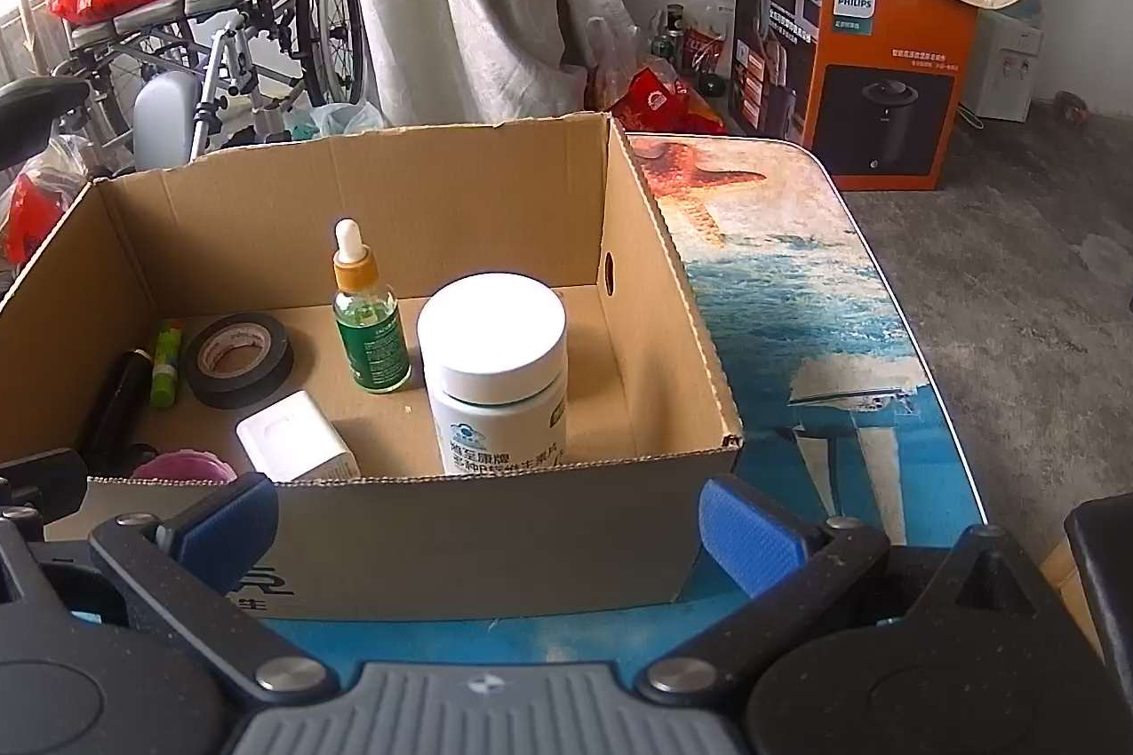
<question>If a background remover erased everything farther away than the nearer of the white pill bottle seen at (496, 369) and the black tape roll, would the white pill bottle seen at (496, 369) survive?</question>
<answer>Yes.</answer>
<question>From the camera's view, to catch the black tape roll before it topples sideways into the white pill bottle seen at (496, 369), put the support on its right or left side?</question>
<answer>Right.</answer>
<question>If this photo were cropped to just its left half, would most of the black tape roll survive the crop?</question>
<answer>Yes.</answer>
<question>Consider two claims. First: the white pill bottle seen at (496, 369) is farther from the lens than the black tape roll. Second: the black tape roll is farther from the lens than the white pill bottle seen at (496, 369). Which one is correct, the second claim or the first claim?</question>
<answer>The second claim.</answer>
